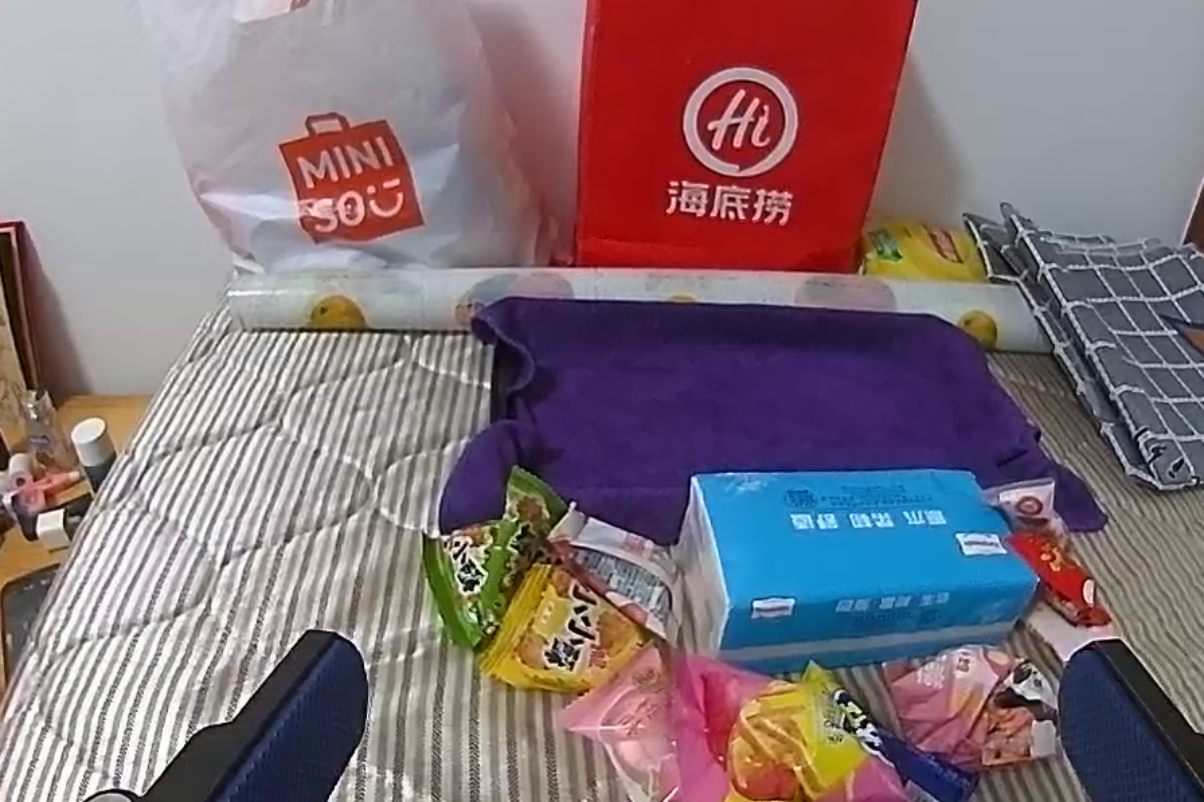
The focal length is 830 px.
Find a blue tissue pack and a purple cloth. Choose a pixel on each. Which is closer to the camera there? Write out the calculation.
Blue tissue pack: pixel (798, 567), depth: about 35.5 cm
Purple cloth: pixel (618, 403), depth: about 53.3 cm
Compare the depths: 35.5 < 53.3
Closer: blue tissue pack
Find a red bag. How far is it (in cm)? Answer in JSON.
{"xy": [738, 87], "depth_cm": 57.2}
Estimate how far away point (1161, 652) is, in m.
0.41
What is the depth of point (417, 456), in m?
0.47
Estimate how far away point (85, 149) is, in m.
0.58
